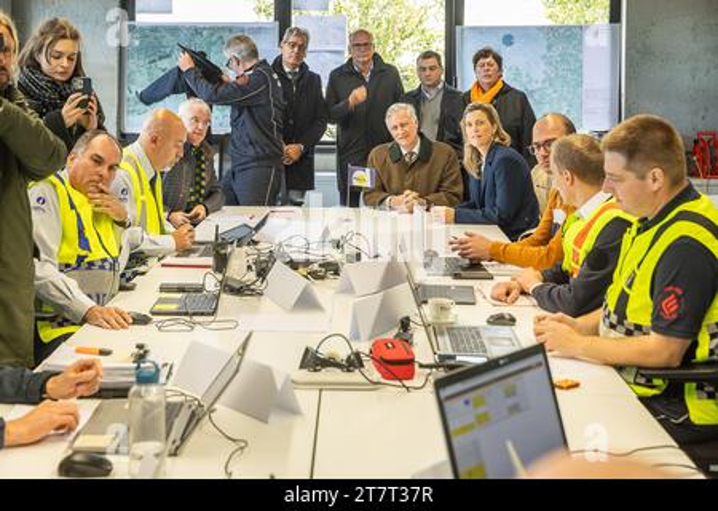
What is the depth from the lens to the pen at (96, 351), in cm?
242.2
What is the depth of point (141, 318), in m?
2.832
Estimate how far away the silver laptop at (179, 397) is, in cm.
185.4
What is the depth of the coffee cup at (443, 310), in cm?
283.0
